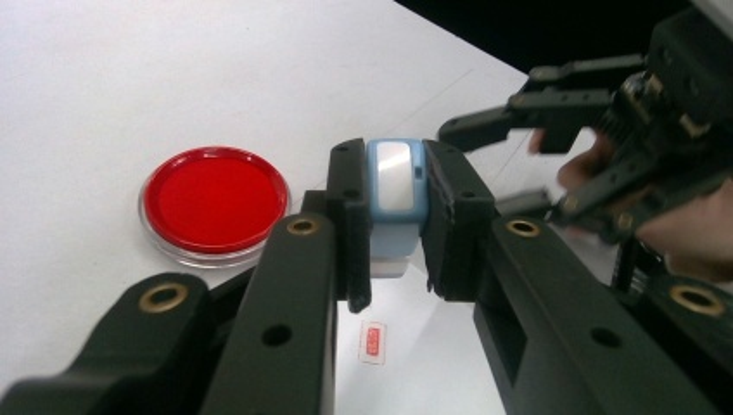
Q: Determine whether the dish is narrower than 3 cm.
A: no
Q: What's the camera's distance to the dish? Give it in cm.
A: 20.8 cm
